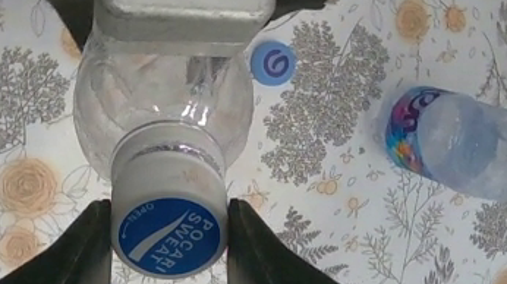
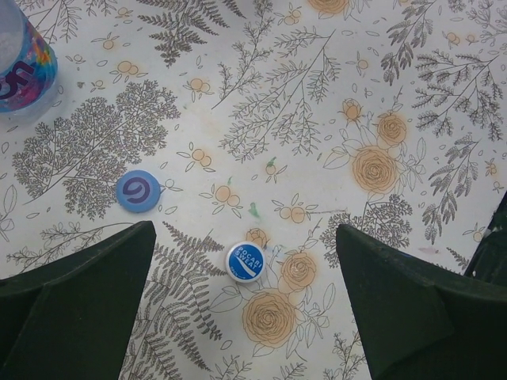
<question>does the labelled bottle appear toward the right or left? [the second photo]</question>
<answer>Left.</answer>
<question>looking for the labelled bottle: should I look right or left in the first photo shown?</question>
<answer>Right.</answer>
